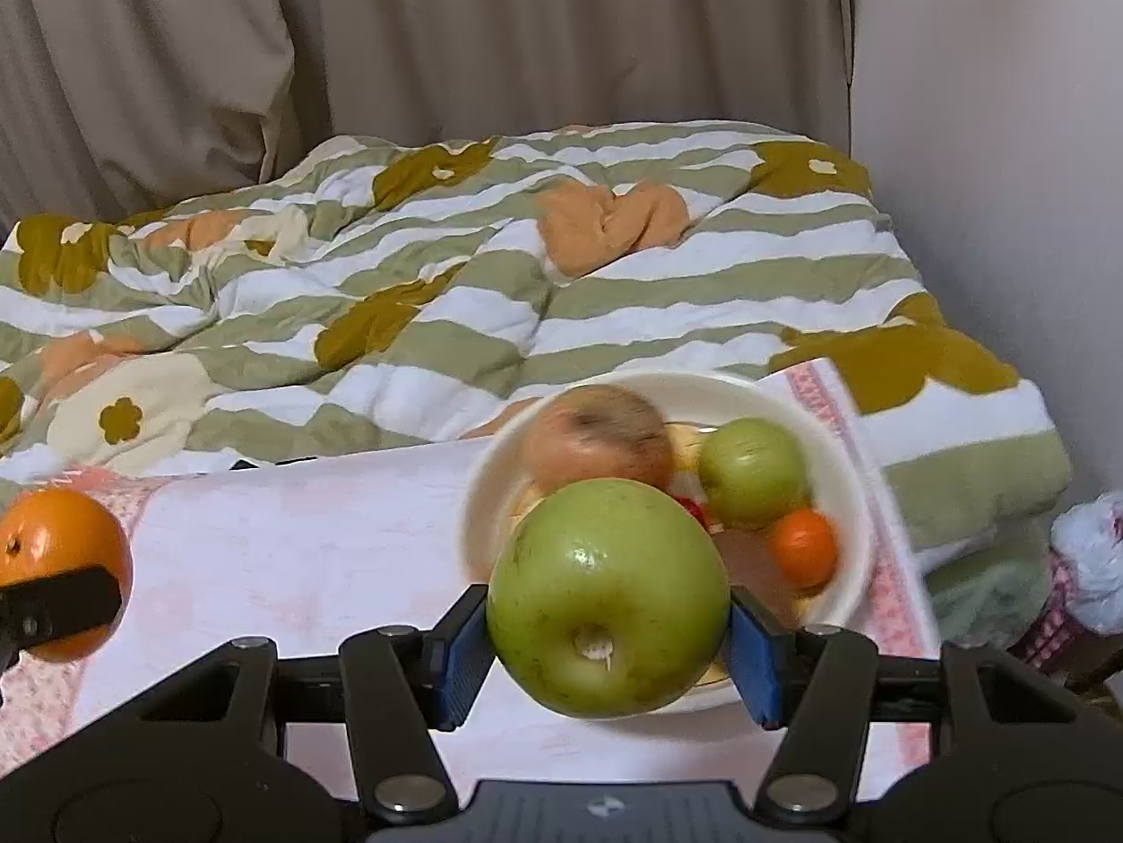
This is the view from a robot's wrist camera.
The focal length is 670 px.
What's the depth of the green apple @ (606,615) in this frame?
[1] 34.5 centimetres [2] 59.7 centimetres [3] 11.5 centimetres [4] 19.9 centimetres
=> [3]
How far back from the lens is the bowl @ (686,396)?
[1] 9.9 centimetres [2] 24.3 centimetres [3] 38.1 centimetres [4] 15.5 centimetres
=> [3]
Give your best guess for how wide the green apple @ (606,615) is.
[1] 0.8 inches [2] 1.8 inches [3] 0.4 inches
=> [2]
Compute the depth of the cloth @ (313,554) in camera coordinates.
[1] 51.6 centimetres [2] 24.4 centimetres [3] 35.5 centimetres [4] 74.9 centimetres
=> [3]
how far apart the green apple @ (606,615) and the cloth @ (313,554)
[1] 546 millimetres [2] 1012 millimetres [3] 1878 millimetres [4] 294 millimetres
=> [4]
